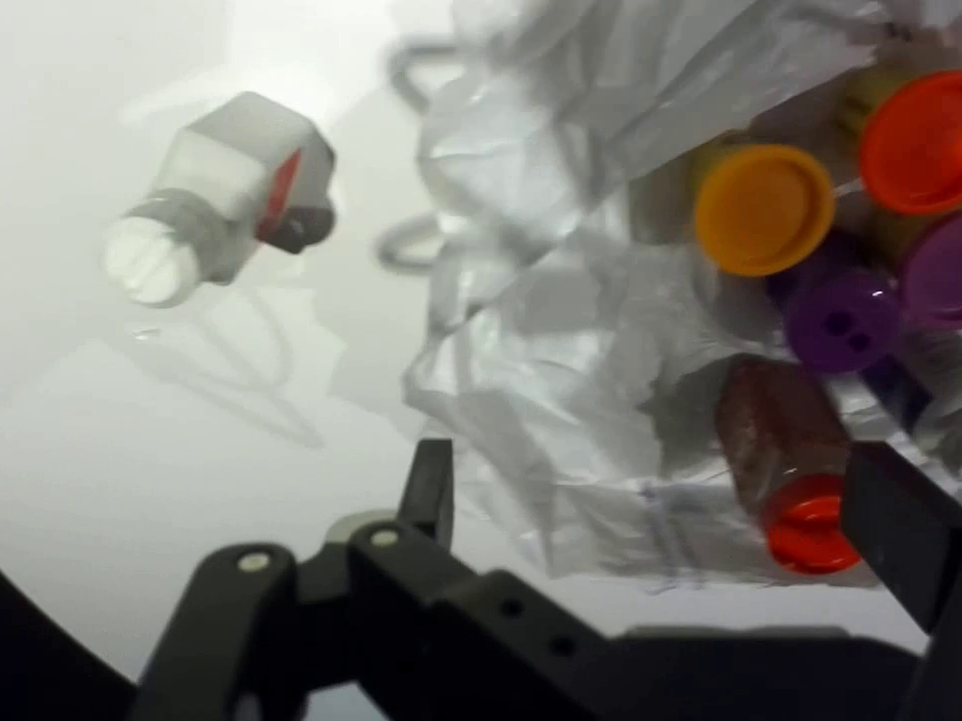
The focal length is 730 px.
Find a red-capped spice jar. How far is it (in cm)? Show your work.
Location: (783, 434)
Opposite edges: (756, 357), (829, 572)
Apparent size = sqrt((829 - 756)**2 + (572 - 357)**2) = 227 px
True size ~ 10.9 cm
Depth = focal length * true size / apparent size = 730 * 10.9 / 227 = 35.1 cm
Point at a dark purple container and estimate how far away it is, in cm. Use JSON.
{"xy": [836, 301], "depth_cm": 29.6}
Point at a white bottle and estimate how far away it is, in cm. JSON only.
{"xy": [234, 196], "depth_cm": 25.9}
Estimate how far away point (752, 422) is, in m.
0.340
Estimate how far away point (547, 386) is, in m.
0.328
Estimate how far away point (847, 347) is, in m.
0.306
